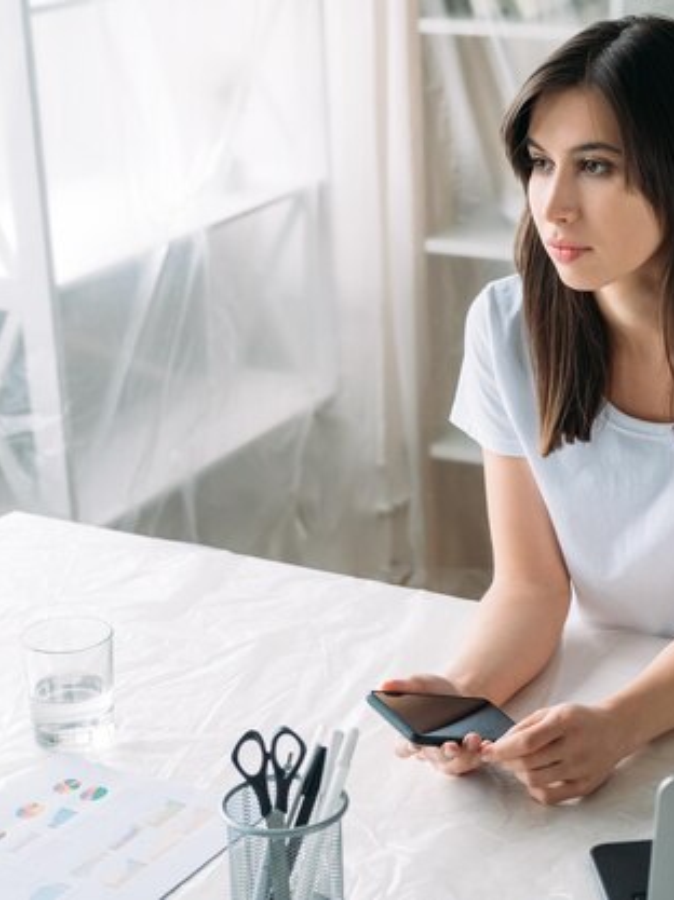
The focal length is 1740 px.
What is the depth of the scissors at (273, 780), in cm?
115.3
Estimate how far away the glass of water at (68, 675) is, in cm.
143.7
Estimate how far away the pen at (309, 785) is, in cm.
115.7
